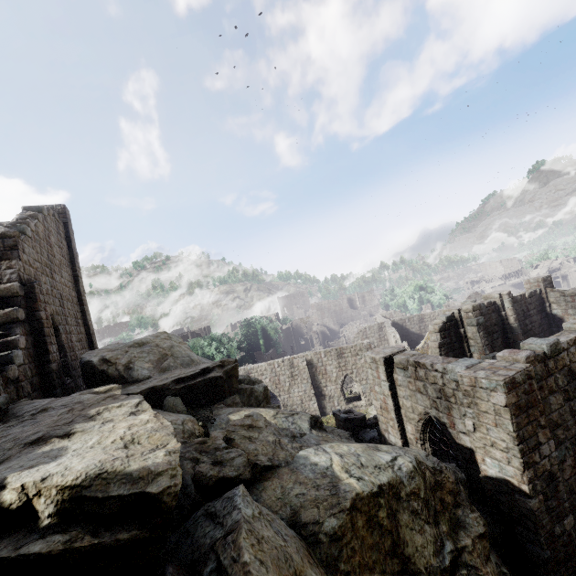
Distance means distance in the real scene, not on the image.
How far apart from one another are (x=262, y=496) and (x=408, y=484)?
2.92m

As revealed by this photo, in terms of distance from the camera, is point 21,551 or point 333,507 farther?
point 333,507

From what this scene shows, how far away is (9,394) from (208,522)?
7529 mm

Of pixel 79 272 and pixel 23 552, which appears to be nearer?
pixel 23 552

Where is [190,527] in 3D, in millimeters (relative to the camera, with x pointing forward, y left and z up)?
(4457, 1493, -3678)

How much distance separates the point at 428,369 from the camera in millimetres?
9960

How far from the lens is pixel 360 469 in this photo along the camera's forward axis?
5.80 meters

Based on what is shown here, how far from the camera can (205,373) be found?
44.3 ft

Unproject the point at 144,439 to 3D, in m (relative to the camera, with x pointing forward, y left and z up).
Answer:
(4.64, 2.29, -2.42)

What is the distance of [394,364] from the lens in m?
11.6

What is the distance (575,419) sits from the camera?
8.61 meters

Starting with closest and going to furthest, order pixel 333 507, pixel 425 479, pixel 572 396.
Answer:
pixel 333 507
pixel 425 479
pixel 572 396

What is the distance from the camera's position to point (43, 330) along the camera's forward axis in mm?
10808

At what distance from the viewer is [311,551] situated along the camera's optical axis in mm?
4369

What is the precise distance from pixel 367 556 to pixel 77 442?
5084 millimetres

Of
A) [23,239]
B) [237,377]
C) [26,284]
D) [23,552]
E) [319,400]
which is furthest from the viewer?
[319,400]

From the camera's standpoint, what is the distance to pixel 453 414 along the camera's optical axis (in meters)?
9.35

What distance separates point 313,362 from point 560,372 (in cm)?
2247

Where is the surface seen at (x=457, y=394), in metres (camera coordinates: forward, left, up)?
(9.03, -5.25, -3.32)

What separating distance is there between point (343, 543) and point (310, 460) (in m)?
1.84

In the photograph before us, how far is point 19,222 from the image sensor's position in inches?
505

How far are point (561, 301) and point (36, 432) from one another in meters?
30.5
